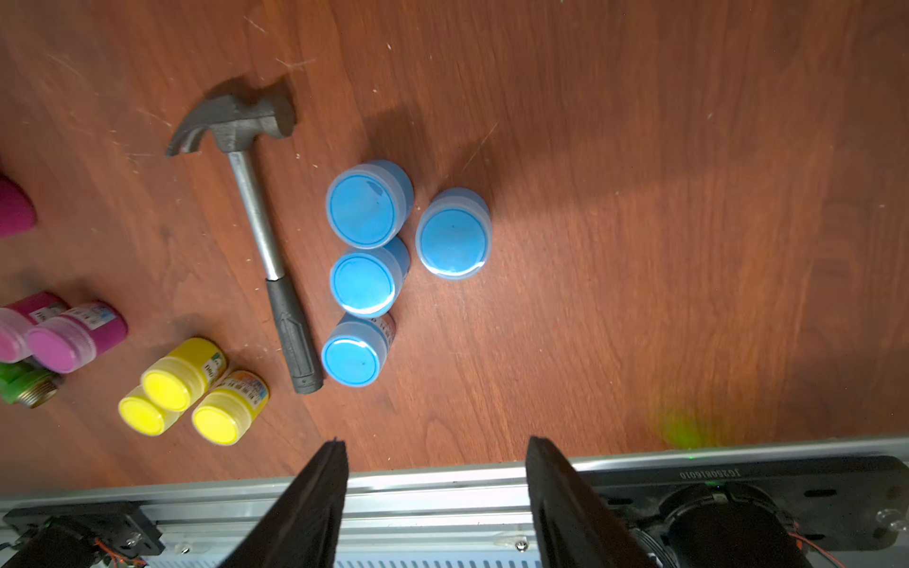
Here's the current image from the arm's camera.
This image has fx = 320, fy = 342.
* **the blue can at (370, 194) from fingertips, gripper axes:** 3 cm left; 6 cm up; 7 cm forward
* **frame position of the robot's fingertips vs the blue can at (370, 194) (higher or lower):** lower
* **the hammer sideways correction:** 9 cm left
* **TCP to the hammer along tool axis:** 9 cm
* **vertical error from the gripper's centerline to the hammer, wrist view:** 8 cm up
